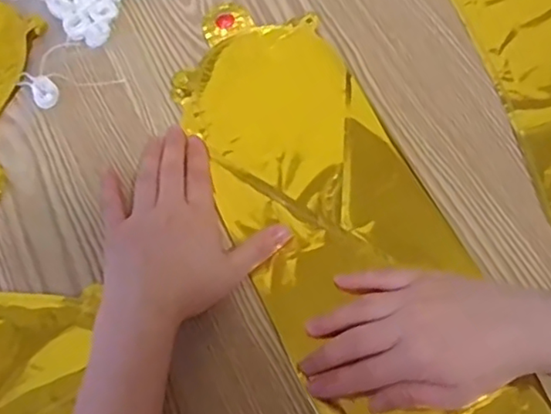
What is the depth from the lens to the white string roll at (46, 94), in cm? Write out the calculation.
Opposite edges: (44, 75), (44, 109)
True span parallel to the image plane ≈ 2.7 cm
Span in the image = 109 − 75 = 34 px
Focal length ≈ 620 px
Distance from the camera = focal length × true span / span in the image = 620 × 2.7 / 34 = 49.2 cm
